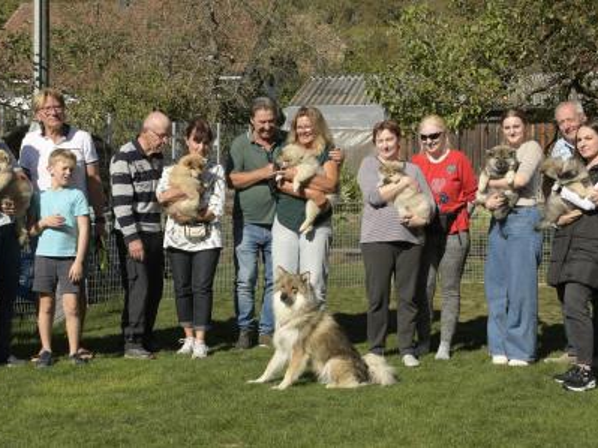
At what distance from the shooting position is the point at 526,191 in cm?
705

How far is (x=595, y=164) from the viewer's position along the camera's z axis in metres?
6.48

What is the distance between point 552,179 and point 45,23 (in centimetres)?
440

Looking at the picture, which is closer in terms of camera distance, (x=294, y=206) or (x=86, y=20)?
(x=294, y=206)

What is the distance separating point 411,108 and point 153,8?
14795 mm

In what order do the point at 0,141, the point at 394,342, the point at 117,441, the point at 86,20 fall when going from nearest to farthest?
the point at 117,441 < the point at 0,141 < the point at 394,342 < the point at 86,20

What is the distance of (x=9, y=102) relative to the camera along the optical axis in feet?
36.0

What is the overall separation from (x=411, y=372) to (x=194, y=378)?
1482mm

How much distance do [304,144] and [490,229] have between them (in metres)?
1.46

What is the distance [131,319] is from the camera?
746 centimetres

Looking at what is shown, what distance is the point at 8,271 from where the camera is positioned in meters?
6.94

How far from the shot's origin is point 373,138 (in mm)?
7211

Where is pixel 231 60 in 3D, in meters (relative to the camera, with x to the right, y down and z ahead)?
(-1.60, -3.88, 24.10)

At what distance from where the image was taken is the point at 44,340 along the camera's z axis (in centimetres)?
713

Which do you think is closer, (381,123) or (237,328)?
(381,123)

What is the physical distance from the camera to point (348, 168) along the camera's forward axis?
19546 mm

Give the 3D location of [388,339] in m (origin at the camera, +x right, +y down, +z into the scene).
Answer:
(0.75, 0.96, 8.48)

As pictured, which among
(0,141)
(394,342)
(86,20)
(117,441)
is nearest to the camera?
(117,441)

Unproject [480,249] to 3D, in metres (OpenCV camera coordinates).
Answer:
(2.20, 0.31, 12.41)

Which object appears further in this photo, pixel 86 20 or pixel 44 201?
pixel 86 20

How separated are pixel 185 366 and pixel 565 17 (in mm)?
5977

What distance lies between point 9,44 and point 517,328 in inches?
278

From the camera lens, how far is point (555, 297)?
1092 centimetres
